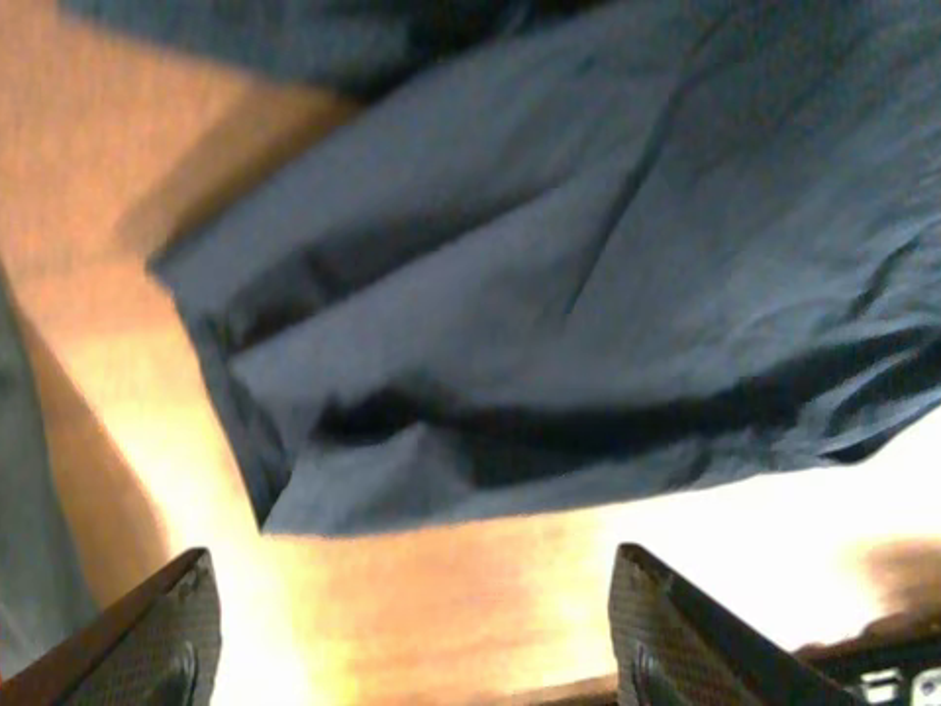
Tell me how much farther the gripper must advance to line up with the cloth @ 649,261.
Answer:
Depth-wise, along the approach, the cloth @ 649,261 lies in front of the fingers by 256 mm.
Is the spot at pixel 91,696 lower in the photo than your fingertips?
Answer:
Yes.
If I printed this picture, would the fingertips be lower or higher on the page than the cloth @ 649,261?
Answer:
In the picture, the fingertips appear lower than the cloth @ 649,261.
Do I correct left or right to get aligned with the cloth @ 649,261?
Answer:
Relative to the end effector, the cloth @ 649,261 falls on the right.
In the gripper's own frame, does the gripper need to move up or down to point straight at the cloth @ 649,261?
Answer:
In the gripper frame, the vertical direction toward the cloth @ 649,261 is down.
